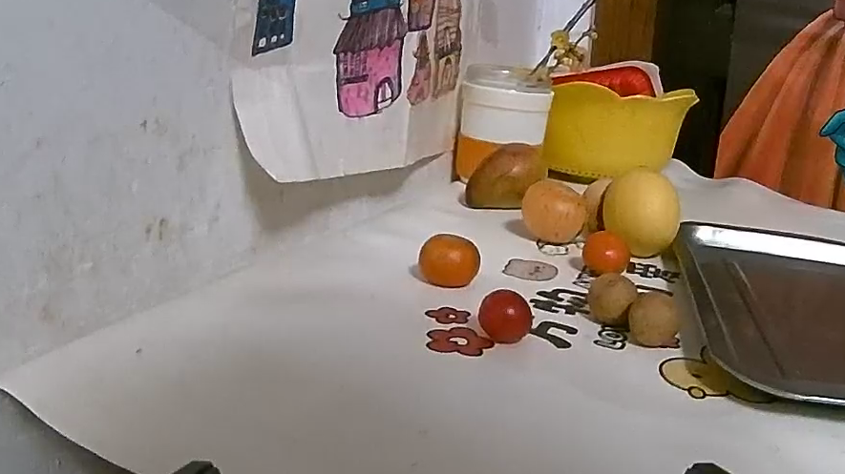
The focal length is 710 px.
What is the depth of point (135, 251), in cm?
30.8
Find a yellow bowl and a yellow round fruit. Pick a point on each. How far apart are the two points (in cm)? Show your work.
Yellow bowl: at (601, 133), depth ≈ 65.8 cm
Yellow round fruit: at (638, 201), depth ≈ 46.7 cm
Gap in the image plane ≈ 9.5 cm
Depth gap = 65.8 - 46.7 = 19.1 cm
Total distance = √(gap in the image plane² + depth gap²) = √(9.5² + 19.1²) = 21.3 cm
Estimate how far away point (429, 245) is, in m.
0.388
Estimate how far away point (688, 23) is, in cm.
97.1
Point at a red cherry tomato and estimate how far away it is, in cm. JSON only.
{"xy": [505, 313], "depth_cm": 32.2}
